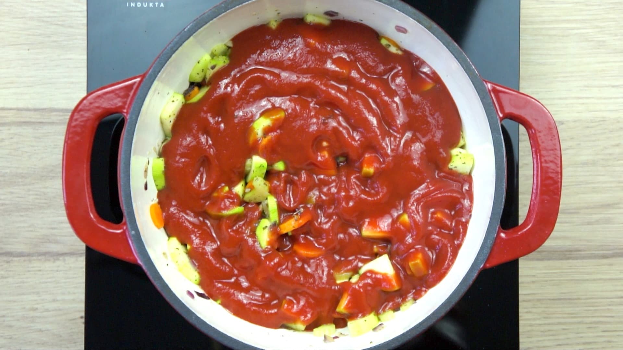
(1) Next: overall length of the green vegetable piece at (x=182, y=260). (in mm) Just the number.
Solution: 37
